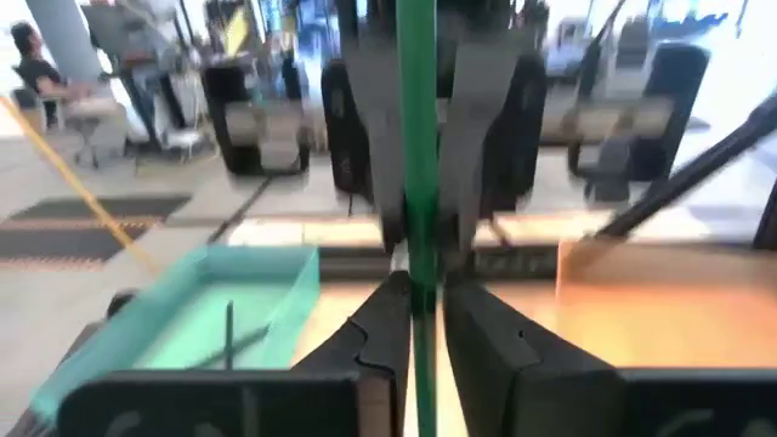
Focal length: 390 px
- quick one: wrist camera frame, up or down for the fingers to point at the thin green stick at [418, 145]
a. down
b. up
- b. up
